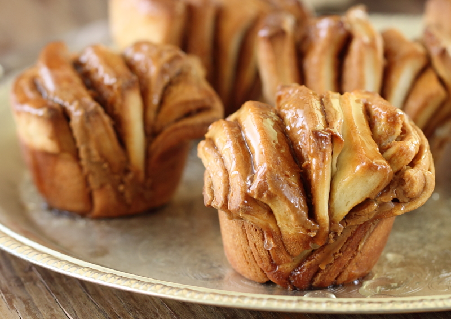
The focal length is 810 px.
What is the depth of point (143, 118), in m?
0.383
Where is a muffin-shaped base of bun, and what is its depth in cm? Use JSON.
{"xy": [312, 260], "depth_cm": 30.8}
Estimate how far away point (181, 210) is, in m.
0.406
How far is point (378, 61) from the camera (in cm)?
39.8
